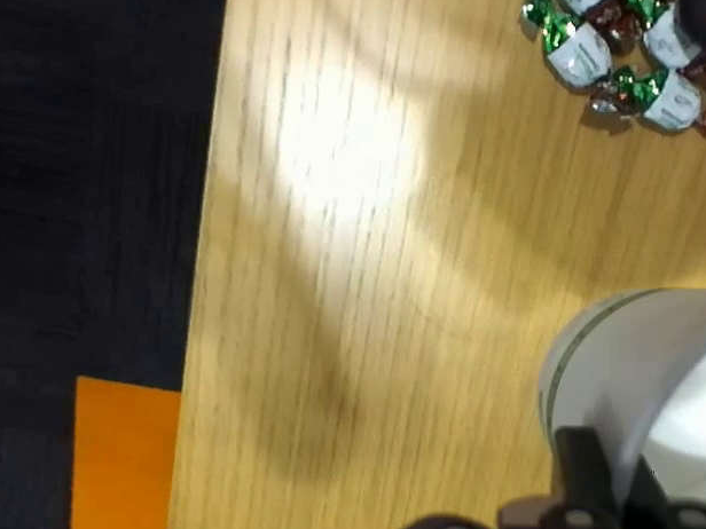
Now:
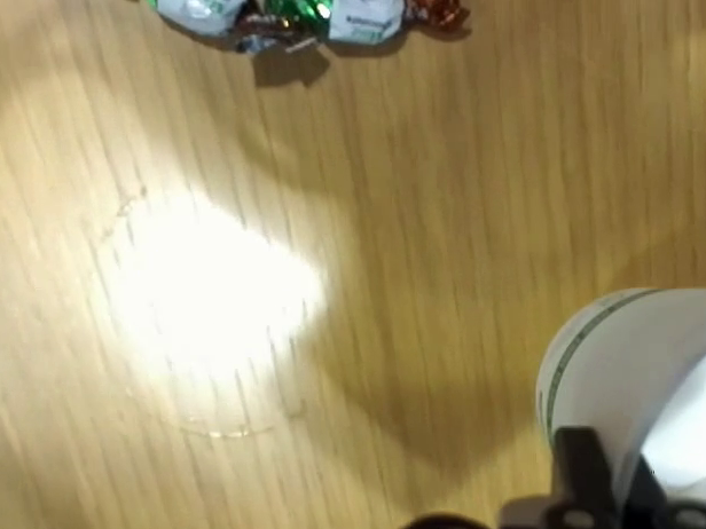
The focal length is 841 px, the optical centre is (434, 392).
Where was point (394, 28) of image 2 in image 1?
[686, 125]
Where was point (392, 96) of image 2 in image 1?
[660, 162]
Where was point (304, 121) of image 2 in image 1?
[597, 155]
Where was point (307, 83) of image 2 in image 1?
[611, 133]
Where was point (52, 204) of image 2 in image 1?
[418, 145]
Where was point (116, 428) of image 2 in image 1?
[386, 302]
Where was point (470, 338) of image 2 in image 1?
hidden
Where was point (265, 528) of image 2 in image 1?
[447, 403]
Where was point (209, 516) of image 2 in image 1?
[415, 382]
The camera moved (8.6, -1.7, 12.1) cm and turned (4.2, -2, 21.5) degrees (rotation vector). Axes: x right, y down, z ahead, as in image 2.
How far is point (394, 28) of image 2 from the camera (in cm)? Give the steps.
Same point in image 1: (686, 125)
Lens distortion: small
Corrected for the turn = (686, 125) rotated by (-4.2, 2, -21.5) degrees = (608, 111)
Disparity in x = 608 - 394 = 214 px
Pixels from centre = 608 - 434 = 174 px
Depth = (focal length * move right - pixels from centre * move ahead) / disparity = (841 * 8.6 - 174 * 12.1) / 214 = (7232.6 - 2105.4) / 214 = 5127.2 / 214 = 24.0 cm
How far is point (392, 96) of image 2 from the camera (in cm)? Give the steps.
Same point in image 1: (660, 162)
Lens distortion: small
Corrected for the turn = (660, 162) rotated by (-4.2, 2, -21.5) degrees = (598, 153)
Disparity in x = 598 - 392 = 206 px
Pixels from centre = 598 - 434 = 164 px
Depth = (focal length * move right - pixels from centre * move ahead) / disparity = (841 * 8.6 - 164 * 12.1) / 206 = (7232.6 - 1984.4) / 206 = 5248.2 / 206 = 25.5 cm
